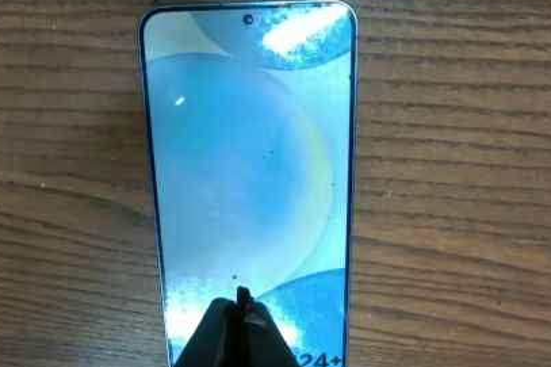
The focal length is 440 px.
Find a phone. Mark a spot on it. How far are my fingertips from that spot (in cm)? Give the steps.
Where the fingertips would meet: at (237, 322), depth ≈ 9.5 cm
Phone: at (248, 62), depth ≈ 15.1 cm
Ahead = object depth − fingertip depth = 15.1 − 9.5 = 5.6 cm
Right of the fingertips ≈ 0.3 cm
Down from the fingertips ≈ -6.9 cm
Straight-line distance = √(ahead² + right² + down²) = √(5.6² + 0.3² + (-6.9)²) = 8.9 cm
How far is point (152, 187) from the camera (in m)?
0.169
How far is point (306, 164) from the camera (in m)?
0.162
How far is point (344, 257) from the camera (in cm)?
17.3
